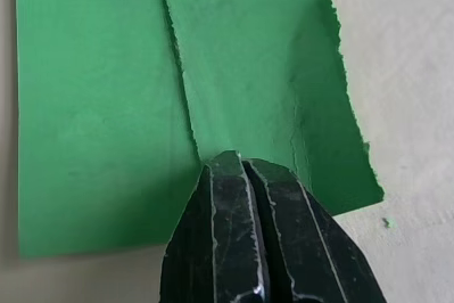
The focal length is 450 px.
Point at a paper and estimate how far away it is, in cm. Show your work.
Location: (176, 24)
Edges: (19, 70), (334, 17)
Size in pixels = √((334 - 19)² + (70 - 17)²) = 319 px
Physical size ≈ 8.6 cm
Distance from the camera = focal length · physical size / size in pixels = 450 · 8.6 / 319 = 12.1 cm
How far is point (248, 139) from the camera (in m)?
0.111
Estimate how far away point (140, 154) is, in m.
0.109
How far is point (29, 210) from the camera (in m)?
0.104
